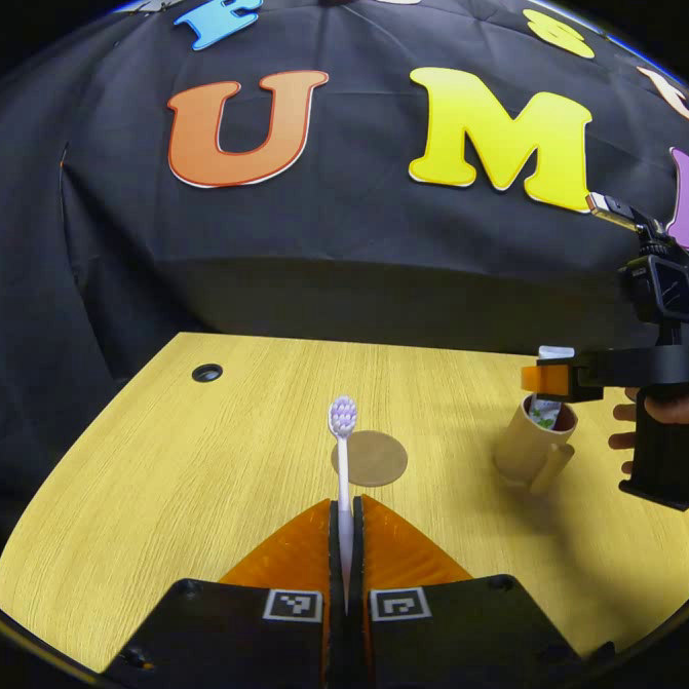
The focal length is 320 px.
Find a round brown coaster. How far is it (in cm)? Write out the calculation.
Location: (376, 452)
Opposite edges: (348, 458), (407, 458)
Span in pixels = 407 − 348 = 59 px
True span ≈ 7.0 cm
Depth = focal length × true span / span in pixels = 320 × 7.0 / 59 = 38.0 cm
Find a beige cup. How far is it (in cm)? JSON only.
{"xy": [531, 452], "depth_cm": 30.8}
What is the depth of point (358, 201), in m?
0.48
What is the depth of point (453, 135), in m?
0.39
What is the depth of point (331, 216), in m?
0.49
